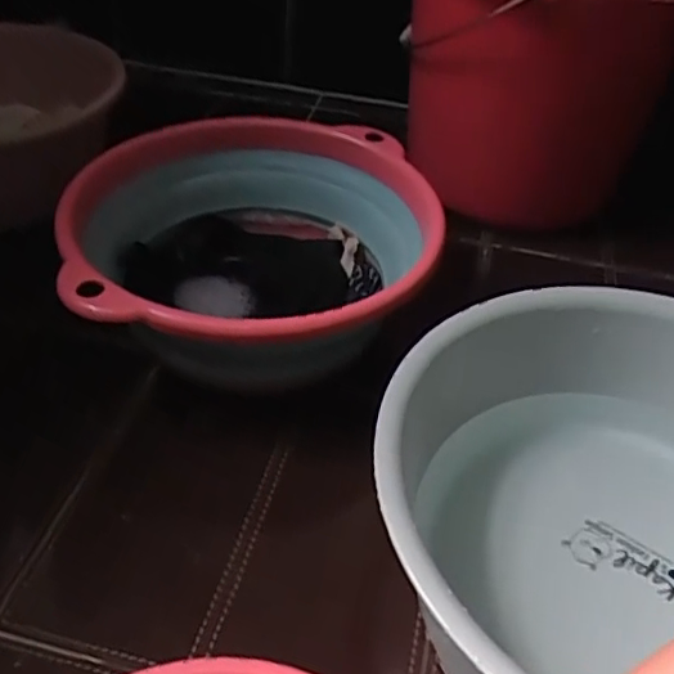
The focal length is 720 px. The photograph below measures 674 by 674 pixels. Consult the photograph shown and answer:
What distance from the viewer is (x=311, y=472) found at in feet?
2.331

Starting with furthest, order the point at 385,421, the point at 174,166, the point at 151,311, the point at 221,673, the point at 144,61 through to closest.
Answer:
the point at 144,61 > the point at 174,166 > the point at 151,311 > the point at 385,421 > the point at 221,673

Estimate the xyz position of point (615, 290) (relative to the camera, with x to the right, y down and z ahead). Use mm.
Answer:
(236, -40, 610)

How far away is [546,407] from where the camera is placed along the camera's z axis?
0.641 metres

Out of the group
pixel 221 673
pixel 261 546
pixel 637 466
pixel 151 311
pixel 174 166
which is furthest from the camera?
pixel 174 166

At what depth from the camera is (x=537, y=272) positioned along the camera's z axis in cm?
89.0

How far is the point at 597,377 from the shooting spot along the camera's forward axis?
0.637m

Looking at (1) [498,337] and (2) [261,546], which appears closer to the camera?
(1) [498,337]

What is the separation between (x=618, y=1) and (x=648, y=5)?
0.033m

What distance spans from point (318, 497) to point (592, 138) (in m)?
0.677

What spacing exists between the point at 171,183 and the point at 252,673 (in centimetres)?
58.7

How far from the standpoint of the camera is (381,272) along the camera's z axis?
31.04 inches

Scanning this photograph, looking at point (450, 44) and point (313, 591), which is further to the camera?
point (450, 44)

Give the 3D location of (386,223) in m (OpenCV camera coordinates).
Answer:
(0.055, -0.125, 0.794)

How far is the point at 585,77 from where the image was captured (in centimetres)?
87.6

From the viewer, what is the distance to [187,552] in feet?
2.446

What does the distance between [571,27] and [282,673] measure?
0.681 meters

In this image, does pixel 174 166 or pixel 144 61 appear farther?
pixel 144 61

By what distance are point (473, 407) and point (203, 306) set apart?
28.6cm

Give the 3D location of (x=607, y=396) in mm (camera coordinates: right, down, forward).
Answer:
(241, 53, 640)

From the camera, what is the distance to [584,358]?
2.073 feet

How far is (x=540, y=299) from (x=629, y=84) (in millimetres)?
440

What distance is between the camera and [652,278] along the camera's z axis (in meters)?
0.893
